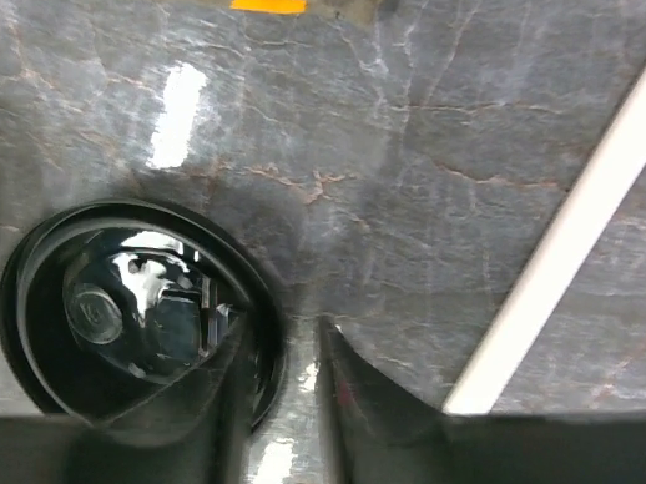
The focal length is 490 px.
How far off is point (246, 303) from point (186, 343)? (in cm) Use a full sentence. Taking depth into account, point (186, 343) and point (246, 303) are 2.6 cm apart.
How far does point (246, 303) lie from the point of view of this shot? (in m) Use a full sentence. The camera is separated from point (246, 303) by 0.146 m.
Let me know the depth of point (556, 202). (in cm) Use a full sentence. Point (556, 202) is at a depth of 13.8 cm.
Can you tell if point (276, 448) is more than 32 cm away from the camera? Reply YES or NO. NO.
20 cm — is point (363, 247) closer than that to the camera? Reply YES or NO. YES.
